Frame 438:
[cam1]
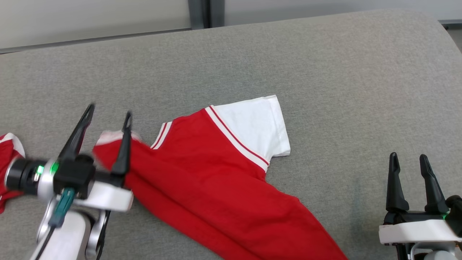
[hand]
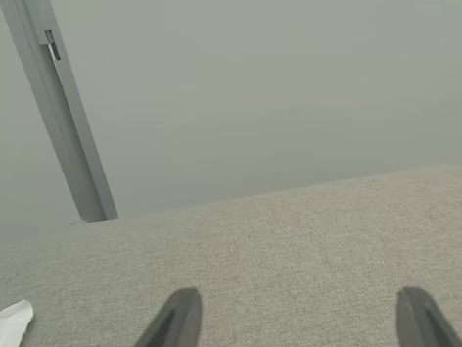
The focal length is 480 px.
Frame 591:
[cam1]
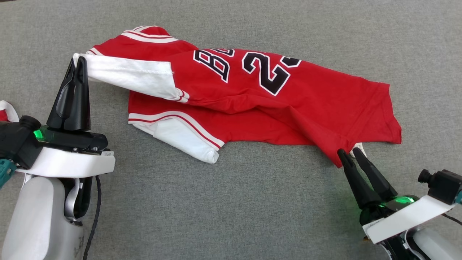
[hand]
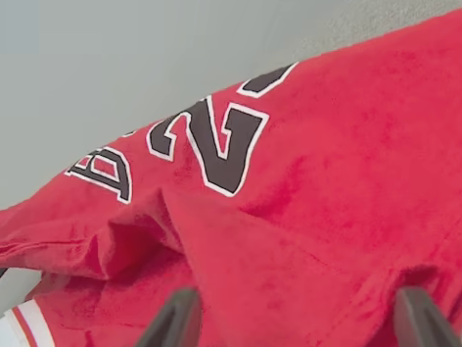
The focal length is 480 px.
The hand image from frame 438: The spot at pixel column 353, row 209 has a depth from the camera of 0.379 metres.
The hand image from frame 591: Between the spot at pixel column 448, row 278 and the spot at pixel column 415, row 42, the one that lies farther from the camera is the spot at pixel column 415, row 42.
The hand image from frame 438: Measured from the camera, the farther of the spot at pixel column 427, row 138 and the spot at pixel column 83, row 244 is the spot at pixel column 427, row 138.
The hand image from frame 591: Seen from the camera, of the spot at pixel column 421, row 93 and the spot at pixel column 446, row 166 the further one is the spot at pixel column 421, row 93.
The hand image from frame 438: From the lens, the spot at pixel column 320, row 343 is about 0.229 metres away.
